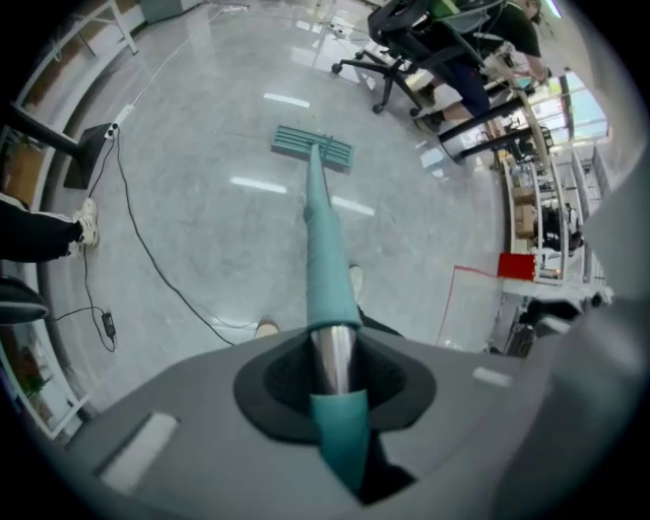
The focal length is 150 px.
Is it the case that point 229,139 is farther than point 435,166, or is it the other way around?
point 435,166

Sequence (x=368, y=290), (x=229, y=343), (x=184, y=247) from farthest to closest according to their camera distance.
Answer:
(x=368, y=290) → (x=229, y=343) → (x=184, y=247)

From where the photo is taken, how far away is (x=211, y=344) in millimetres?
483

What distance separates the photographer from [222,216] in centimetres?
47.8

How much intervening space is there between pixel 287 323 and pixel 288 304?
8.4 centimetres

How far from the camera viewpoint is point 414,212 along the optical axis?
770 millimetres

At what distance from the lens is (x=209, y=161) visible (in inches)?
17.24

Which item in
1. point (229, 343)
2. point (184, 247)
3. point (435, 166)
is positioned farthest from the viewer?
point (435, 166)

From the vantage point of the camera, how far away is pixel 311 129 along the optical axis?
0.557m

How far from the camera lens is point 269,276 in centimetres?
54.9

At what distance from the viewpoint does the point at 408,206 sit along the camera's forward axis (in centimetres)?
75.2

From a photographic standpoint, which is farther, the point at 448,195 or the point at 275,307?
the point at 448,195

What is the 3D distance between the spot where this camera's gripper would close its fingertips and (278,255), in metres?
0.484

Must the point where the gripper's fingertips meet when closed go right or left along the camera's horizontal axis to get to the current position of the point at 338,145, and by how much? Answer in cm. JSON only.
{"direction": "right", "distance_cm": 4.8}

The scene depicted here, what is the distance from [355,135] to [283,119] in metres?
0.348

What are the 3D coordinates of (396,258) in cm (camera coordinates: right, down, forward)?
(36.2, 1.1, 73.7)

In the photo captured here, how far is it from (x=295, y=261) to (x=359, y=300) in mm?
342

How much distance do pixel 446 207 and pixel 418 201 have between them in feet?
1.050

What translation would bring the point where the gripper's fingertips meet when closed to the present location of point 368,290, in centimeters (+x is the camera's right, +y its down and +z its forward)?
(19.2, 11.0, 58.2)

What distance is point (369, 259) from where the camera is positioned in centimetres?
68.3

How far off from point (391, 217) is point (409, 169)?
35.4cm

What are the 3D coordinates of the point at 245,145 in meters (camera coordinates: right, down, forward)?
(-0.311, -0.430, 0.478)

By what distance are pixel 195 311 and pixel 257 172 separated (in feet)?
1.900

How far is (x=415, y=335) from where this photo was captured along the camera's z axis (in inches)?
33.09

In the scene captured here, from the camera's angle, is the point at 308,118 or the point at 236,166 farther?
the point at 308,118

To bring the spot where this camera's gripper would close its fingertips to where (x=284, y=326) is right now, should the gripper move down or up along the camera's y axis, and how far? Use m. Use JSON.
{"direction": "down", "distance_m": 0.233}

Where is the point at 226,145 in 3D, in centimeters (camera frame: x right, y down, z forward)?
(-37.9, -42.7, 45.3)
